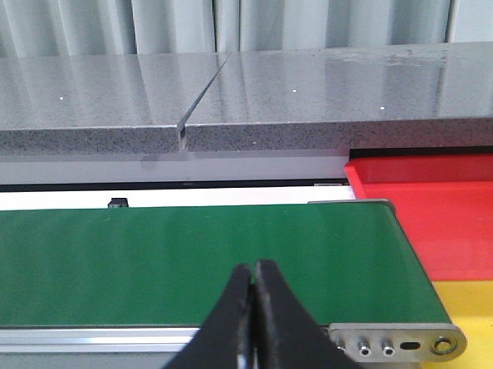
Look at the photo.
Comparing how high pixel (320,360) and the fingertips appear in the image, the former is lower.
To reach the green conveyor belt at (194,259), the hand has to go left.
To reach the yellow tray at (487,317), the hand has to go right.
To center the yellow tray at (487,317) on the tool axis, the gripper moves 0.187 m right and 0.149 m down.
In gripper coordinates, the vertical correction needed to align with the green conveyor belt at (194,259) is 0.096 m down.
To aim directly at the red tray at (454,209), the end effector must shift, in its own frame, down.
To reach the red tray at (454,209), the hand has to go right.
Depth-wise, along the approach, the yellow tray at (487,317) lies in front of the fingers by 0.179 m.
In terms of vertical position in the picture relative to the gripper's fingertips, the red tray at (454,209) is further up.
